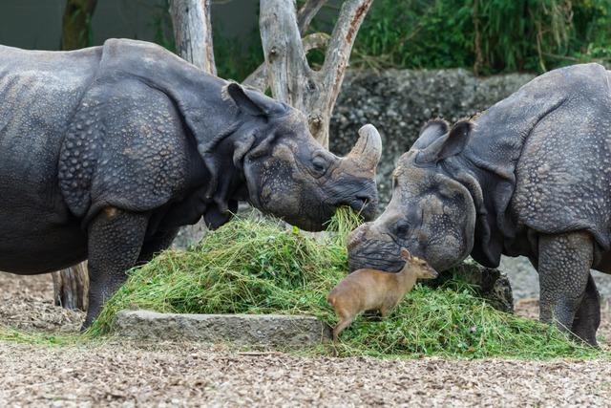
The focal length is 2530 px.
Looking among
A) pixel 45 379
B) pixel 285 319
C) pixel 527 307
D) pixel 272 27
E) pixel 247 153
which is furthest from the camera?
pixel 527 307

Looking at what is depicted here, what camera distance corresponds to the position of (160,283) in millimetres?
16344

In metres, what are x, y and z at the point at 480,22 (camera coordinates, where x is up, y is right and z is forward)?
(2.04, 1.97, 28.47)

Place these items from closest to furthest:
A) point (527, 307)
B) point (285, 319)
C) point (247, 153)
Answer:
point (285, 319), point (247, 153), point (527, 307)

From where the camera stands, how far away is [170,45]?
28875 millimetres

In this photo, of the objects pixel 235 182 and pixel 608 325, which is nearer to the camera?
pixel 235 182

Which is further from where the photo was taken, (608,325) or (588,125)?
(608,325)

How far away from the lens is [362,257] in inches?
659

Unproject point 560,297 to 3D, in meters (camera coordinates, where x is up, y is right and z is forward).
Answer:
(-0.62, 1.69, 16.81)

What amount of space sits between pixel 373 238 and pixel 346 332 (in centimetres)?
142

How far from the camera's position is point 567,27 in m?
28.1

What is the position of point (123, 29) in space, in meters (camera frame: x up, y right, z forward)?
(2.09, -2.17, 30.27)

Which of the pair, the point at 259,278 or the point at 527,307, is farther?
the point at 527,307

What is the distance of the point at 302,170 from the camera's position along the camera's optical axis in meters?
18.5

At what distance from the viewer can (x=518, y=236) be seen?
1739 centimetres

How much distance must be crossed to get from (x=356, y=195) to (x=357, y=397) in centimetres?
650

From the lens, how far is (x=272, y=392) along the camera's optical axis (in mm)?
12312

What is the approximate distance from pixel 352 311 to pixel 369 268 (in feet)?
4.44

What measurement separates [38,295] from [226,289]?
10534 mm

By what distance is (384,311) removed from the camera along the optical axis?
1577 cm

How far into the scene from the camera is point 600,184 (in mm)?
16719

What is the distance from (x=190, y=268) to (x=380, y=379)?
3583mm

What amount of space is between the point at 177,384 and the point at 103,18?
722 inches
